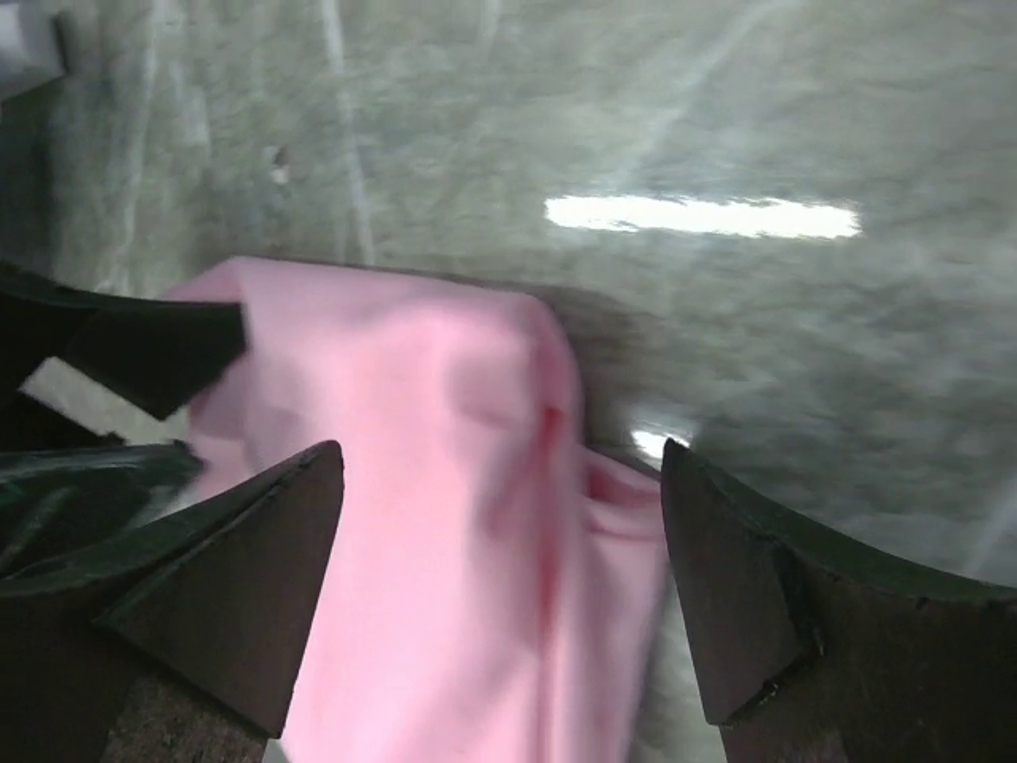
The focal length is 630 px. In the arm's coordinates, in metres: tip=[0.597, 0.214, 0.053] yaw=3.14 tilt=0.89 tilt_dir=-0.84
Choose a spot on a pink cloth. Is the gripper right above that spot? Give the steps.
Pink cloth: at (552, 595)
Going straight down, the gripper lands at: (531, 441)
Gap right in the image ~ 0.008 m
Gap up in the image ~ -0.040 m
Image right, in the arm's axes = (cos(yaw), sin(yaw)) = (cos(3.14), sin(3.14)) = (-1.000, 0.002)
Image up, in the arm's axes = (-sin(yaw), cos(yaw)) = (-0.002, -1.000)
Move = gap right * image right + gap up * image up = 0.008 * (-1.000, 0.002) + (-0.040) * (-0.002, -1.000) = (-0.008, 0.040) m
New position = tip + move = (0.597, 0.214) + (-0.008, 0.040) = (0.589, 0.254) m
Length of the move = sqrt((-0.008)**2 + 0.040**2) = 0.041 m
Lined up (within 0.02 m)? 0.041 >= 0.02, so no
